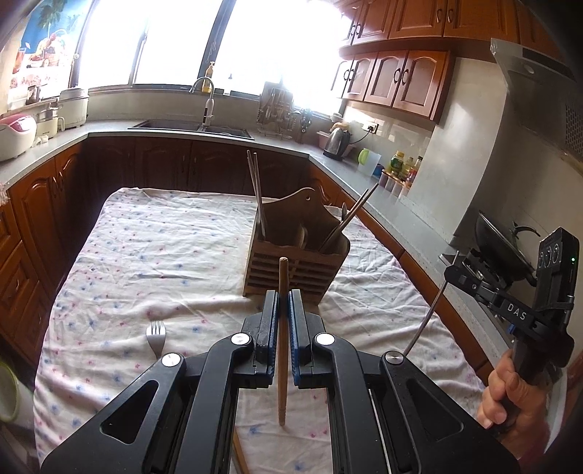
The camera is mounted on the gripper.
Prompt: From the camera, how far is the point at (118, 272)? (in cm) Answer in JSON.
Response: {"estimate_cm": 31.6}

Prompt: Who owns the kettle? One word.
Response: Unknown

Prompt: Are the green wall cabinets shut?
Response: They're brown, not green, and shut.

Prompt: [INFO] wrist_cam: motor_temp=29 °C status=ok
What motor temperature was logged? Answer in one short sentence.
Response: The logged motor temperature was 29 °C.

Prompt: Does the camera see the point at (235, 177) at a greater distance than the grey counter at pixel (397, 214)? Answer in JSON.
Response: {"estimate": true}

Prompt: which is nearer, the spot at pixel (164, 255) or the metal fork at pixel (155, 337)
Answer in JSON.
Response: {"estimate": "metal fork"}

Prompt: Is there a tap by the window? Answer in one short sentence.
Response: Yes, there is a tap by the window.

